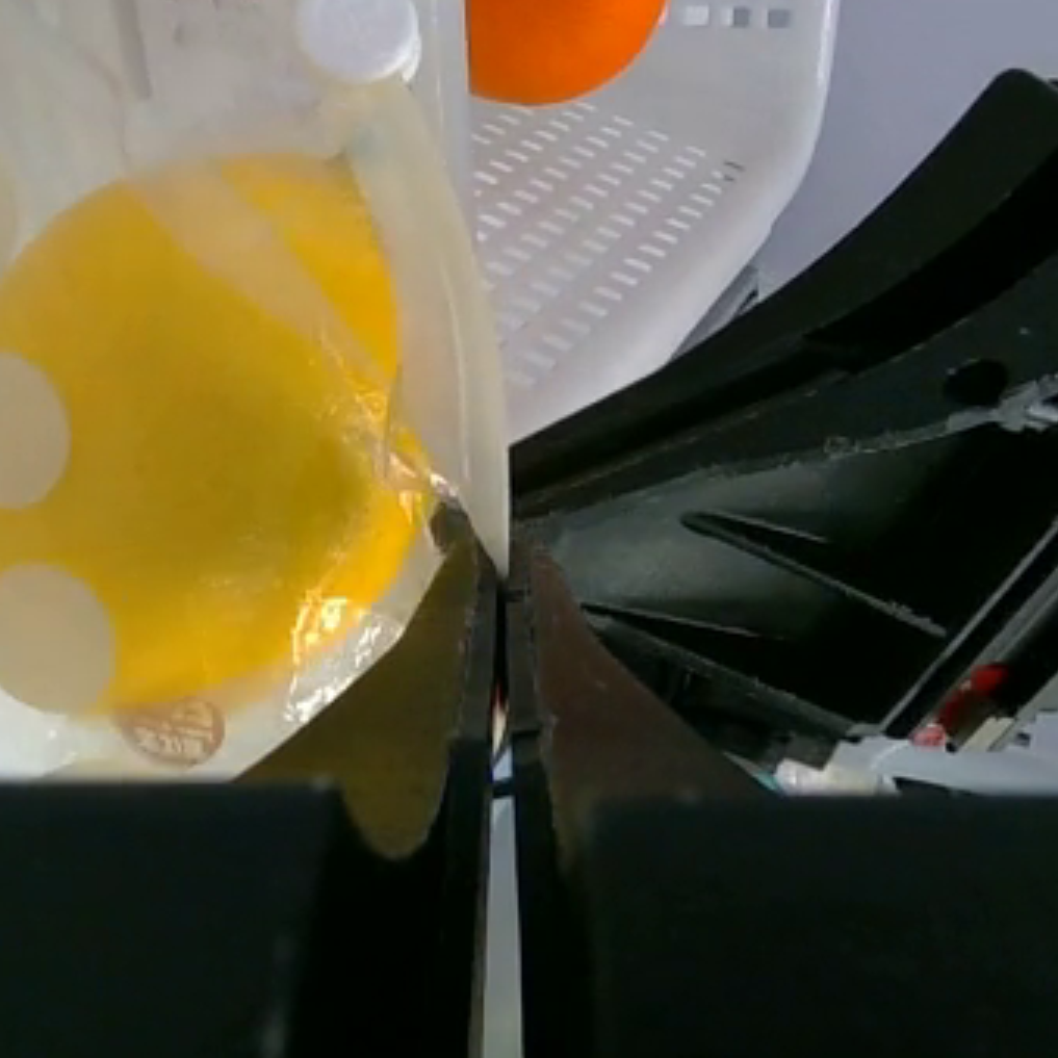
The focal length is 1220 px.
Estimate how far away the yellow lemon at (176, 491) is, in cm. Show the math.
True span ≈ 6.1 cm
Opposite edges: (127, 182), (208, 687)
Span in pixels = √((208 - 127)² + (687 - 182)²) = 511 px
Depth = focal length × true span / span in pixels = 1220 × 6.1 / 511 = 14.6 cm
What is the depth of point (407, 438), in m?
0.15
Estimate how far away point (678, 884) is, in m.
0.03
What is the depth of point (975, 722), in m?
0.20
